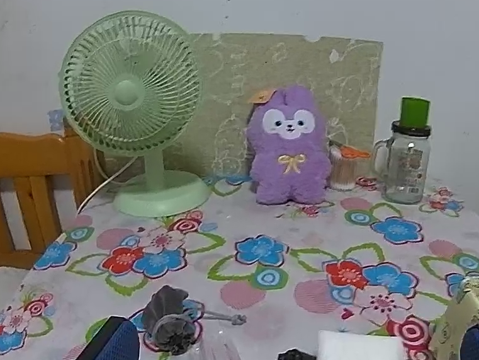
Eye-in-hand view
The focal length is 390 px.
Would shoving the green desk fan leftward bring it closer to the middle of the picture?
no
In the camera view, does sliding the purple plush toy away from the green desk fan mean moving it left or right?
right
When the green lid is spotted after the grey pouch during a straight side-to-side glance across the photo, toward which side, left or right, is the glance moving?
right
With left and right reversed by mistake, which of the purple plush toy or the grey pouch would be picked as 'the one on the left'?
the purple plush toy
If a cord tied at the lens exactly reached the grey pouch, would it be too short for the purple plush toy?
yes
